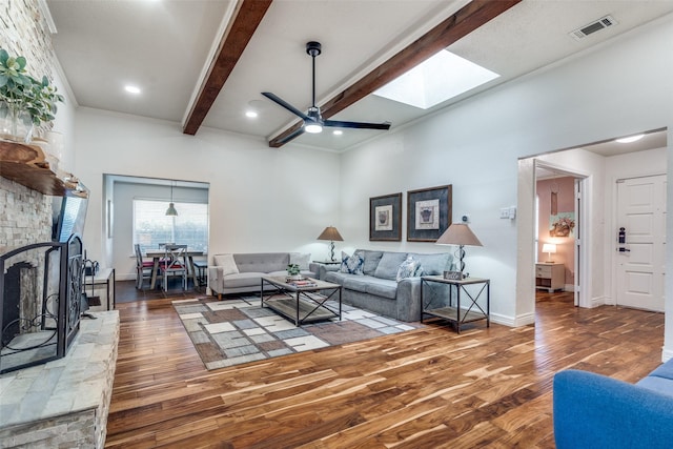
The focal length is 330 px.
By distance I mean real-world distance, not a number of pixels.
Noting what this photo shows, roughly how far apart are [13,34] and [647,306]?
26.9ft

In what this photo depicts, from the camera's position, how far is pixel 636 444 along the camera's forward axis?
1039mm

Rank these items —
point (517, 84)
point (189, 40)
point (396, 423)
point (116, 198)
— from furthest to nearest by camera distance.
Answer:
point (116, 198) > point (517, 84) > point (189, 40) > point (396, 423)

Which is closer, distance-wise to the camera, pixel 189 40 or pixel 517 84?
pixel 189 40

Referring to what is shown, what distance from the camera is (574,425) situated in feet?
3.96

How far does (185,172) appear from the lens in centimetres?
603

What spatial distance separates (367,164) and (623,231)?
460 cm

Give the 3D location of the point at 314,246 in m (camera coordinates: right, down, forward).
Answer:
(-0.48, 0.49, 7.44)

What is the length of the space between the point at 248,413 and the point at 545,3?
3910mm

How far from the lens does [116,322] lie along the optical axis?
9.54ft

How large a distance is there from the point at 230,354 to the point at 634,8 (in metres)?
4.70

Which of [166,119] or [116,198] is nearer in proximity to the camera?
[166,119]

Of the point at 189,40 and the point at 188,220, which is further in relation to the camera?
the point at 188,220

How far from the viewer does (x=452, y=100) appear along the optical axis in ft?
15.8

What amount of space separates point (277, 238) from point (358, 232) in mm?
1718

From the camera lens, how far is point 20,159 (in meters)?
1.73

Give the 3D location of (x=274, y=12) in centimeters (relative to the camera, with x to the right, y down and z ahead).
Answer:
(-53, -185, 289)

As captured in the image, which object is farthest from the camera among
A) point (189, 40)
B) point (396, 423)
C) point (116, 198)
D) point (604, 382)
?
point (116, 198)

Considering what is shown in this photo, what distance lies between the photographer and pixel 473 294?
4641 mm

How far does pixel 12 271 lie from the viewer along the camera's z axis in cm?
220

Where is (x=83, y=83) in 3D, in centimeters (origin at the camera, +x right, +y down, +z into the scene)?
(-338, -188, 444)

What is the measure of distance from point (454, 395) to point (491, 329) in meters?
2.01

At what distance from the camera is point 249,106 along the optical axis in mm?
5102
